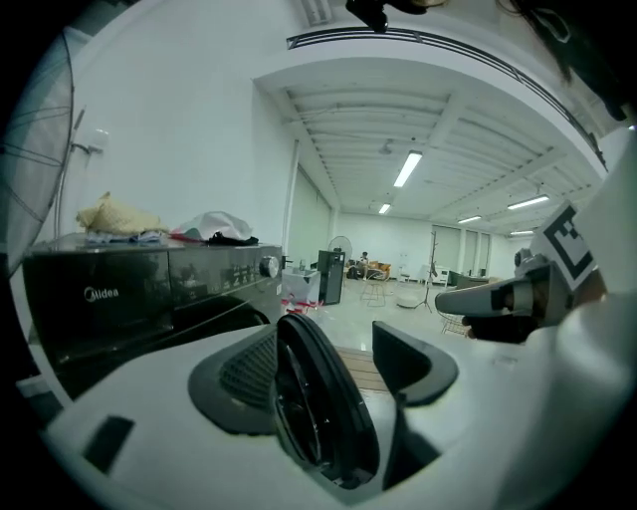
Find which of the surface at 395,292 and the surface at 253,244 lies farther from the camera.
=> surface at 395,292
Find which of the surface at 212,320 and the surface at 187,194 lies farther from the camera.
=> surface at 187,194
Find which of the surface at 370,256 and the surface at 213,148 lies farther from the camera.
=> surface at 370,256
Where along the depth axis is the surface at 385,292, counting from the camera? I need it in centimeters. Digits only.
=> 383.8
how far the surface at 385,292 from the surface at 212,320
I need it in centimeters. Digits only.
=> 419.6
